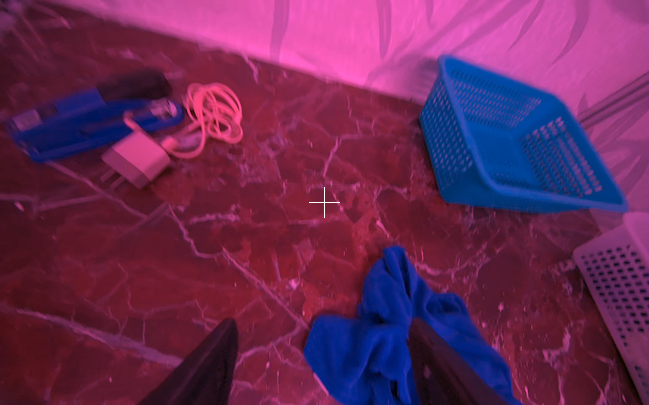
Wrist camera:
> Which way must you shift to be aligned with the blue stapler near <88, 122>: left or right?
Left
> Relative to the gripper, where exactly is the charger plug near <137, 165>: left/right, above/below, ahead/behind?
197 mm to the left, 11 mm up and 176 mm forward
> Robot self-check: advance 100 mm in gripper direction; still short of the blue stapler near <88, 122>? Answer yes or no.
Yes
